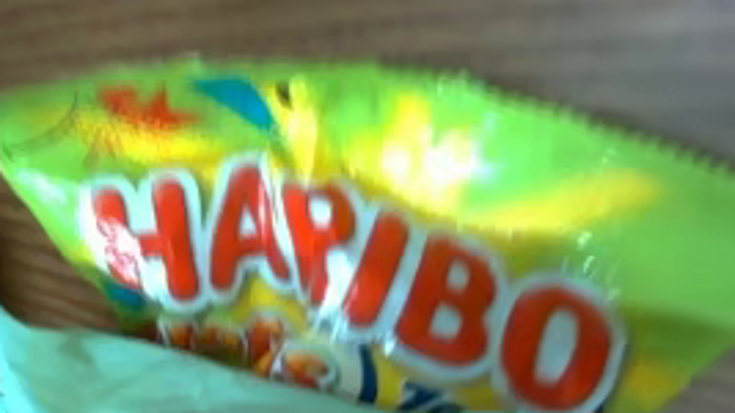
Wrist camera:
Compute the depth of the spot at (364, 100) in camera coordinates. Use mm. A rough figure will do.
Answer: ~161 millimetres
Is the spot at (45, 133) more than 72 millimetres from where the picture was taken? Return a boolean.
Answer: True
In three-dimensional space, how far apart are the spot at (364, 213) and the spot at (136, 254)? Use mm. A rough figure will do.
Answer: ~43 millimetres
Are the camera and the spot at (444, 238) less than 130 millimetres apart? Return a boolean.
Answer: False
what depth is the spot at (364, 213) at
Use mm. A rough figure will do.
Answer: ~158 millimetres
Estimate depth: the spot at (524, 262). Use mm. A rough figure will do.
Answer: ~158 millimetres
